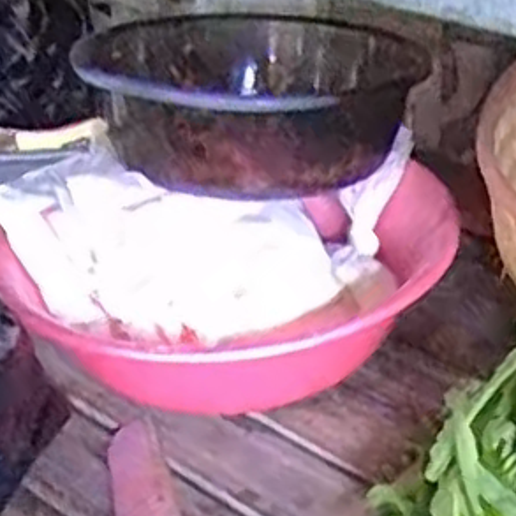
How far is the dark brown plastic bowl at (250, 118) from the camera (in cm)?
87.2
